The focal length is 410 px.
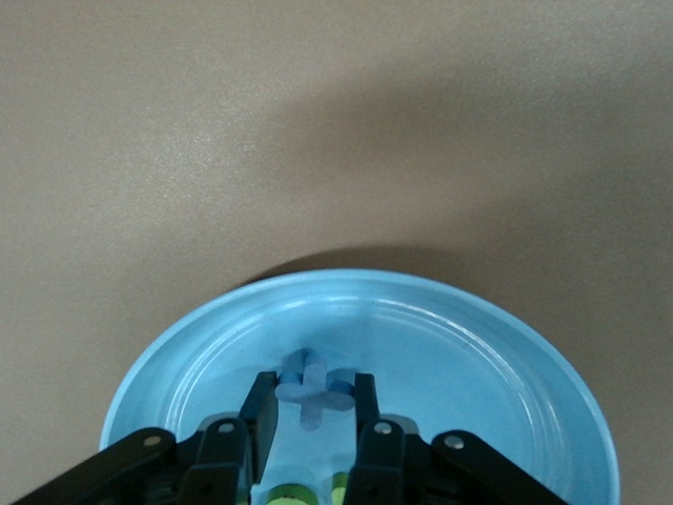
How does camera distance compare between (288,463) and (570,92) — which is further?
(288,463)

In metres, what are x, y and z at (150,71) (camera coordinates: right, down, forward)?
(-0.067, -0.066, 0.144)

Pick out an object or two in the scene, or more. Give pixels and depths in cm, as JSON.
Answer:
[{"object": "blue cross-shaped letter", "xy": [311, 387], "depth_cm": 14.6}, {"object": "blue plate", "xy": [494, 357], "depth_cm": 15.8}]

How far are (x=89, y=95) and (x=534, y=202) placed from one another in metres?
0.168

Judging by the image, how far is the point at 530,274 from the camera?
0.157 meters

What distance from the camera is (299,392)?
14.7 cm

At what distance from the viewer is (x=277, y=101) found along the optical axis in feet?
0.476

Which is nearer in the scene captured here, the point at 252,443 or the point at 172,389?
the point at 252,443

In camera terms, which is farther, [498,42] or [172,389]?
[172,389]

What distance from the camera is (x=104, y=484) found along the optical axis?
9.2 cm

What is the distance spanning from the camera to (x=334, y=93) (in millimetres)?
143

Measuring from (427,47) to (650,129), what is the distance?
0.083 meters

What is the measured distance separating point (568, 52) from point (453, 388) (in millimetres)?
130

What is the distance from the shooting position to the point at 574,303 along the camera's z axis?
0.159 metres

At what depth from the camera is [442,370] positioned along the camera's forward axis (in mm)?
165

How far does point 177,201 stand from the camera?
156mm

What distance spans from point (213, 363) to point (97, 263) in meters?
0.063

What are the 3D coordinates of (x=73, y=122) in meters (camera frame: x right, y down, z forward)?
(-0.099, -0.050, 0.150)
